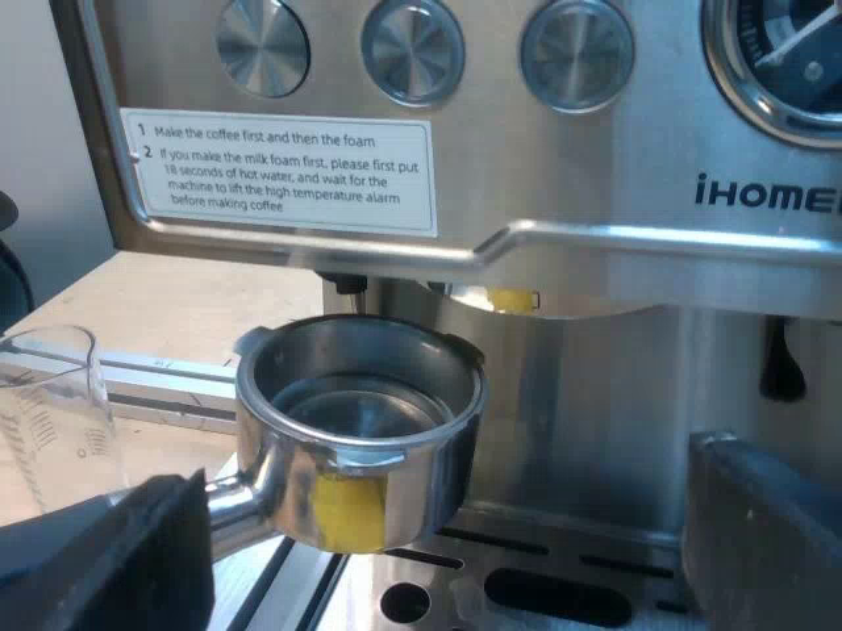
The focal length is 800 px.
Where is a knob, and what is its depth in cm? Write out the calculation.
Pixel: (412, 46)
Opposite edges: (362, 53), (465, 53)
Size in pixels = 465 − 362 = 103 px
Physical size ≈ 2.0 cm
Distance from the camera = focal length × physical size / size in pixels = 800 × 2.0 / 103 = 15.5 cm
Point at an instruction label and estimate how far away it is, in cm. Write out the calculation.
Pixel: (283, 171)
Opposite edges: (276, 227), (281, 116)
Size in pixels = √((281 − 276)² + (227 − 116)²) = 111 px
Physical size ≈ 2.5 cm
Distance from the camera = focal length × physical size / size in pixels = 800 × 2.5 / 111 = 18.0 cm
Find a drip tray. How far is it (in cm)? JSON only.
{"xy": [526, 585], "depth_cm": 31.7}
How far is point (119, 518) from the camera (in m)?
0.086
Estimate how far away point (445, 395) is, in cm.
21.6
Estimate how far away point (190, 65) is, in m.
0.164
